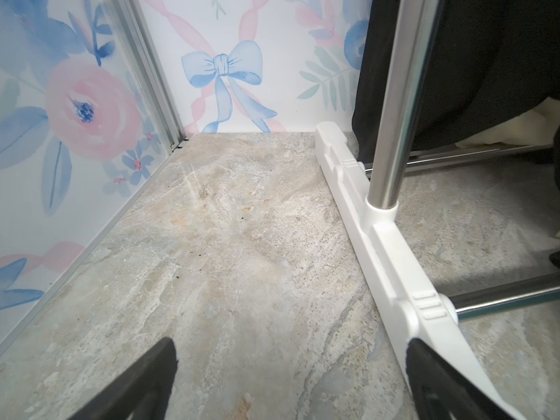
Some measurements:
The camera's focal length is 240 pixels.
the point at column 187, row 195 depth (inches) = 12.6
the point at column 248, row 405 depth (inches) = 5.8
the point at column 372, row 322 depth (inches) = 6.7
